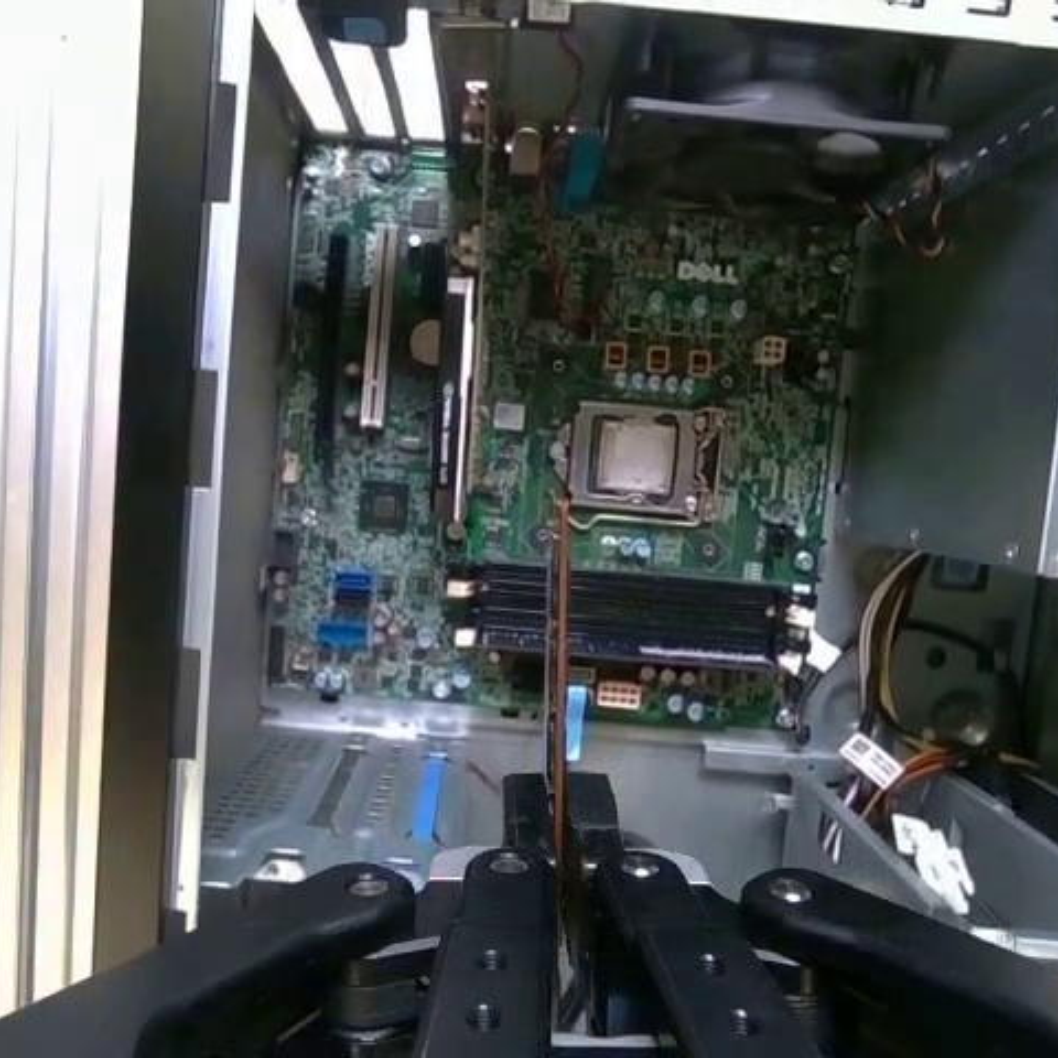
400 mm wide hole, the motherboard at pixel (662, 373) pass or not
Return a boolean.

true

